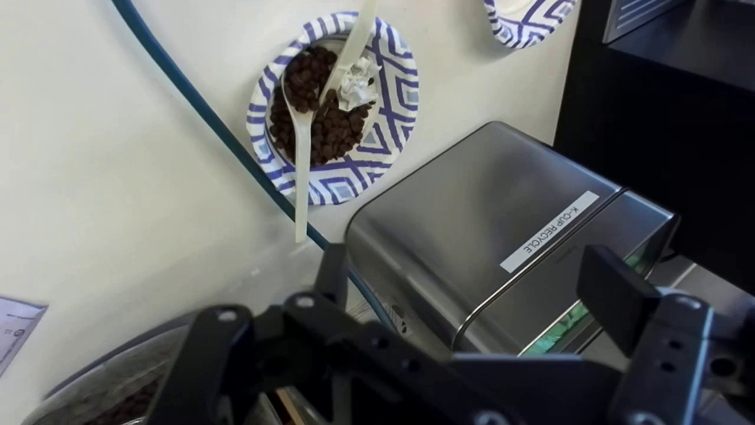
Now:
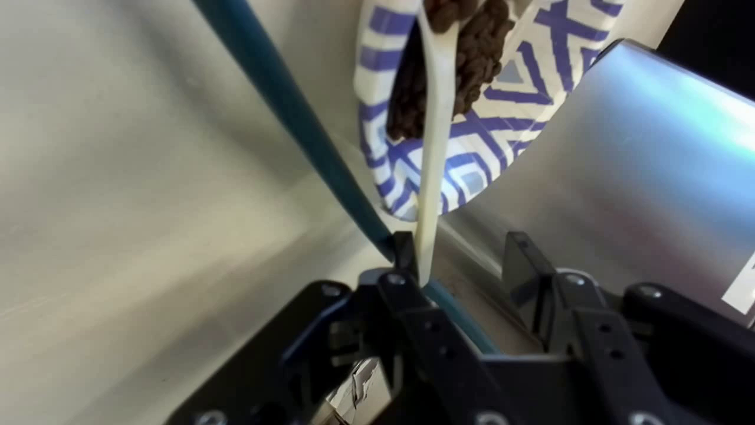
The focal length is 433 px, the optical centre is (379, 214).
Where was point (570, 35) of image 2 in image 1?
[395, 120]
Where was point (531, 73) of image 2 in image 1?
[379, 138]
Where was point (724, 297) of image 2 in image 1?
[500, 266]
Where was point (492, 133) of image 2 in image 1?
[358, 168]
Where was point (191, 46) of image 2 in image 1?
[194, 123]
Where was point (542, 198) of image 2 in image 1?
[414, 214]
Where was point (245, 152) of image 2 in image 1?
[218, 165]
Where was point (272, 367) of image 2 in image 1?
on the gripper
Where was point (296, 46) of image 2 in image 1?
[238, 123]
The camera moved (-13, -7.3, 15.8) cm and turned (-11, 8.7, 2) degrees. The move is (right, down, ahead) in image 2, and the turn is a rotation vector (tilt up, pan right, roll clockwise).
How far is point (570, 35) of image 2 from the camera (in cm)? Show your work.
Match in image 1: (395, 120)
Lens distortion: small
With the camera's turn undone = (395, 120) rotated by (11, -8.7, -2) degrees = (323, 28)
Shift in x = 323 - 570 = -247 px
Pixels from centre = 323 - 379 = -56 px
Depth = (focal length * move right - pixels from centre * move ahead) / shift = (433 * (-13) - (-56) * 15.8) / (-247) = (-5629 - (-884.8)) / (-247) = -4744.2 / (-247) = 19.2 cm
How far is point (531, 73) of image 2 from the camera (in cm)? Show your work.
Match in image 1: (379, 138)
Lens distortion: small
With the camera's turn undone = (379, 138) rotated by (11, -8.7, -2) degrees = (306, 48)
Shift in x = 306 - 531 = -225 px
Pixels from centre = 306 - 379 = -73 px
Depth = (focal length * move right - pixels from centre * move ahead) / shift = (433 * (-13) - (-73) * 15.8) / (-225) = (-5629 - (-1153.4)) / (-225) = -4475.6 / (-225) = 19.9 cm
